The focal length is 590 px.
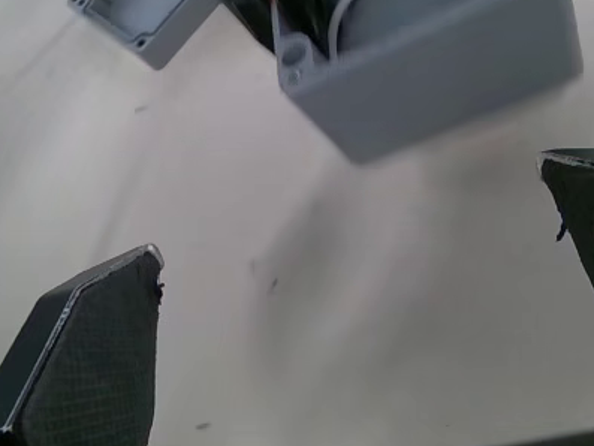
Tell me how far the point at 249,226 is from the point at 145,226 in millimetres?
42

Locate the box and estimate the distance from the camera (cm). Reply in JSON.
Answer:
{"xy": [446, 21], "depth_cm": 11.3}

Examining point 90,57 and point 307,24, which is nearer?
point 307,24

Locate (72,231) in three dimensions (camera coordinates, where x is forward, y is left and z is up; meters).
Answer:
(0.225, 0.086, -0.003)

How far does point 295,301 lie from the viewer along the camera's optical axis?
0.177 meters

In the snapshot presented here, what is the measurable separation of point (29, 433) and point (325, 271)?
0.120m

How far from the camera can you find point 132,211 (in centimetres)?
21.8

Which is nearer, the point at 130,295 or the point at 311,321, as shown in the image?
the point at 130,295

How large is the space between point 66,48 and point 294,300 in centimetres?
18.8

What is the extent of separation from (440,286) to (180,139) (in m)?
0.118

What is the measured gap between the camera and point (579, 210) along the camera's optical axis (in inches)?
3.58

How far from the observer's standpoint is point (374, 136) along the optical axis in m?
0.148

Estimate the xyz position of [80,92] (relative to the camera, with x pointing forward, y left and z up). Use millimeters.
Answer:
(263, 98, 59)

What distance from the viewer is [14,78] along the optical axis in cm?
28.5

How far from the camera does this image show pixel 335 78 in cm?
12.4

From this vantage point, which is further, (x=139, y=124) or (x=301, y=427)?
(x=139, y=124)

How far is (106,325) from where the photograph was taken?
0.084 meters

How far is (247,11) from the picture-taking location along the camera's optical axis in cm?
16.8
